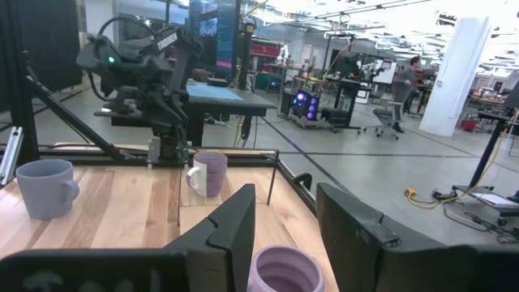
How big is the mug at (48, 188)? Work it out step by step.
Actual size ≈ 12.1 cm
Edges: (41, 160), (57, 217)
Apparent size = √((57 − 41)² + (217 − 160)²) = 59 px
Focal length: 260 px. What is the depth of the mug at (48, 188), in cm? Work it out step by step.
Distance = focal length × actual size / apparent size = 260 × 12.1 / 59 = 53.3 cm
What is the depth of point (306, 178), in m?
0.815
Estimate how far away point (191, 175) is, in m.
0.637
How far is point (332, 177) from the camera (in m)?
2.905
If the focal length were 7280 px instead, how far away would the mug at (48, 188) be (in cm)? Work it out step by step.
Distance = focal length × actual size / apparent size = 7280 × 12.1 / 59 = 1493.0 cm
